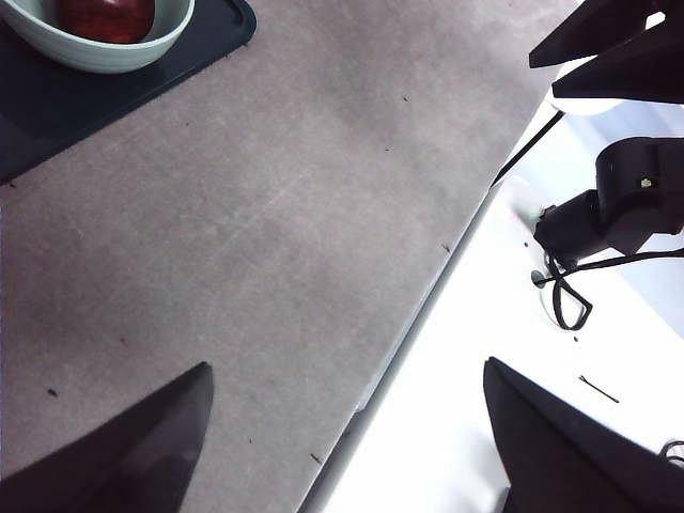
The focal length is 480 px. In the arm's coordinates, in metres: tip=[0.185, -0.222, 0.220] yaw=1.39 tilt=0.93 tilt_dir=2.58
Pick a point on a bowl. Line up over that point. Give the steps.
Bowl: pixel (118, 52)
Spot straight below the gripper: (200, 453)
Offset right in the image ≈ -0.088 m
Offset up in the image ≈ 0.203 m
Image right, in the arm's axes = (cos(yaw), sin(yaw)) = (cos(1.39), sin(1.39)) = (0.180, 0.984)
Image up, in the arm's axes = (-sin(yaw), cos(yaw)) = (-0.984, 0.180)
Move = offset right × image right + offset up × image up = -0.088 × (0.180, 0.984) + 0.203 × (-0.984, 0.180) = (-0.216, -0.050) m
Target = tip + move = (0.185, -0.222) + (-0.216, -0.050) = (-0.031, -0.272) m
Distance to move = √((-0.216)² + (-0.050)²) = 0.222 m
Lined up already (within 0.02 m)? 0.222 ≥ 0.02, so no
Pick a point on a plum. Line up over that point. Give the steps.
Plum: pixel (105, 16)
Spot straight below the gripper: (200, 453)
Offset right in the image ≈ -0.104 m
Offset up in the image ≈ 0.251 m
Image right, in the arm's axes = (cos(yaw), sin(yaw)) = (cos(1.39), sin(1.39)) = (0.180, 0.984)
Image up, in the arm's axes = (-sin(yaw), cos(yaw)) = (-0.984, 0.180)
Move = offset right × image right + offset up × image up = -0.104 × (0.180, 0.984) + 0.251 × (-0.984, 0.180) = (-0.266, -0.057) m
Target = tip + move = (0.185, -0.222) + (-0.266, -0.057) = (-0.081, -0.279) m
Distance to move = √((-0.266)² + (-0.057)²) = 0.272 m
Lined up already (within 0.02 m)? 0.272 ≥ 0.02, so no
